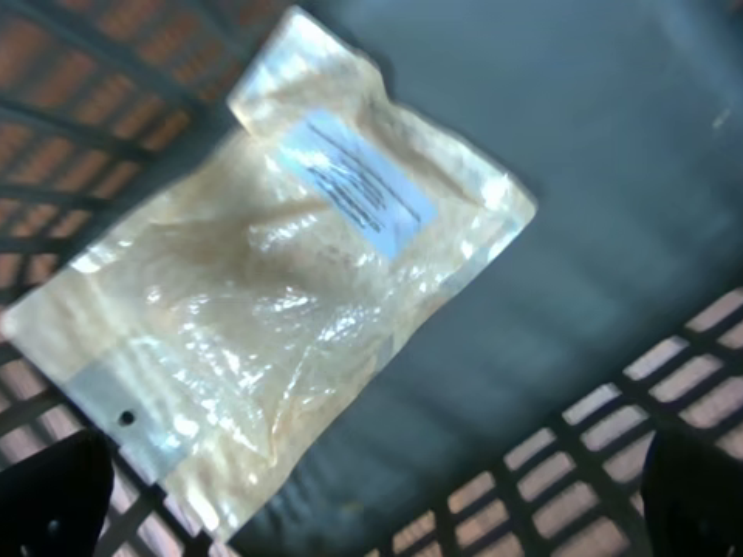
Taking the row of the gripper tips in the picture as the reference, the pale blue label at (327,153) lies above it.
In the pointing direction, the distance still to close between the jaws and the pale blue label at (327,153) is 16.6 cm.
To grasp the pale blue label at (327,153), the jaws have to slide left.
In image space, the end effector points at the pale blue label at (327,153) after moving up.
